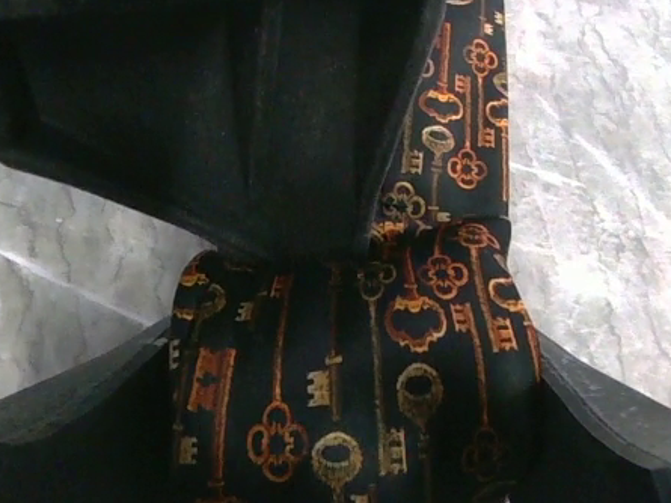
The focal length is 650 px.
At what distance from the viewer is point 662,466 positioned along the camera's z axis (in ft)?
0.20

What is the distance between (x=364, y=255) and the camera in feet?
0.40

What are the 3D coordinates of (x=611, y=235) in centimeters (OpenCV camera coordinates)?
(7.6, -0.4, 17.5)

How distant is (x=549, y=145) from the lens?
0.18m

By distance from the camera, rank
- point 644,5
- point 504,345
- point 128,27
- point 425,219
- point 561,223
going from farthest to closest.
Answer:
point 644,5, point 561,223, point 425,219, point 504,345, point 128,27

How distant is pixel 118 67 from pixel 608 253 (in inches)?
5.33

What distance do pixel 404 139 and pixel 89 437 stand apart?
0.10 meters

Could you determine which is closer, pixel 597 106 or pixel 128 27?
pixel 128 27

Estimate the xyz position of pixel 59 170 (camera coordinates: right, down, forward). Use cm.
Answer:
(-3.9, -1.1, 9.4)

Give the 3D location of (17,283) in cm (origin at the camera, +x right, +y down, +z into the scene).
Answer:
(-7.4, 0.7, 15.5)

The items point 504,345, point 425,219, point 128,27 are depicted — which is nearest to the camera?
point 128,27

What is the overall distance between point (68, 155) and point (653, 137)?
16.1 centimetres

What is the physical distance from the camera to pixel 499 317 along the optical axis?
11.2 cm

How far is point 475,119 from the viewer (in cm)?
15.9

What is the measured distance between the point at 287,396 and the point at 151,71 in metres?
0.05

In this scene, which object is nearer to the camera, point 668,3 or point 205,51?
point 205,51

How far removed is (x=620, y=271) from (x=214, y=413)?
4.67 inches

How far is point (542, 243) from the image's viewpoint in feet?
0.56

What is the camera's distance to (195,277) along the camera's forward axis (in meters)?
0.12

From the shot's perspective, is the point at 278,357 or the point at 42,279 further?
the point at 42,279

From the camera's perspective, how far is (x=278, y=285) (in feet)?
0.39

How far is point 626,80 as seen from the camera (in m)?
0.19

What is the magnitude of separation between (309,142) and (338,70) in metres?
0.01
